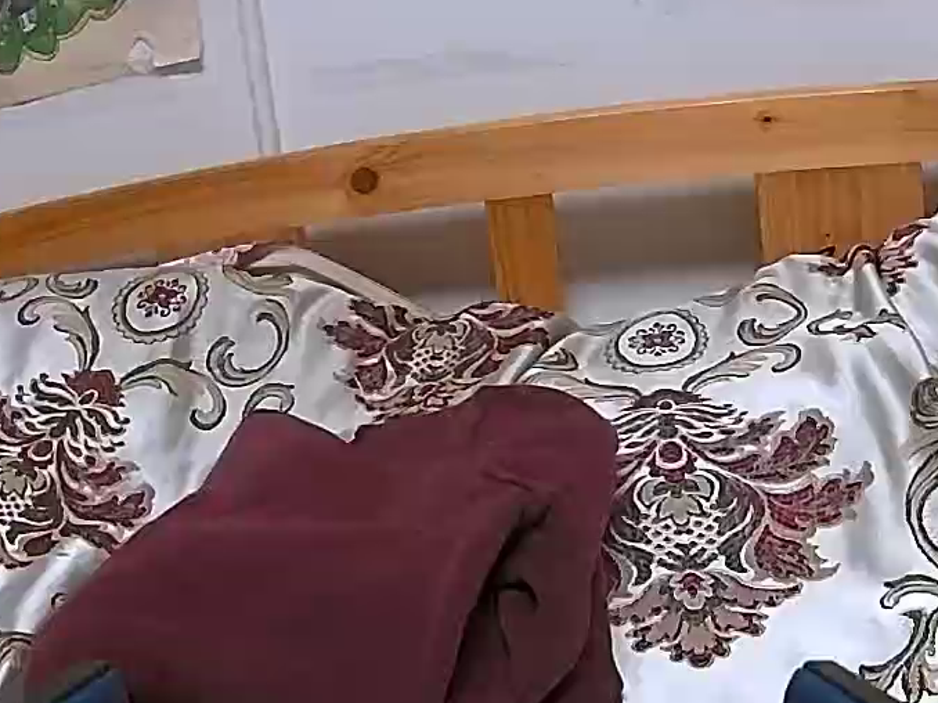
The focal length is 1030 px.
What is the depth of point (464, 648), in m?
0.341
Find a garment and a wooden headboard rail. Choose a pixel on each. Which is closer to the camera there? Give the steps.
Garment: at (363, 628), depth ≈ 33.9 cm
Wooden headboard rail: at (832, 161), depth ≈ 65.6 cm
Comparison: 33.9 < 65.6
Closer to the camera: garment
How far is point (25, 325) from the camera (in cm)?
64.8
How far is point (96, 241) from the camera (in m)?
0.781
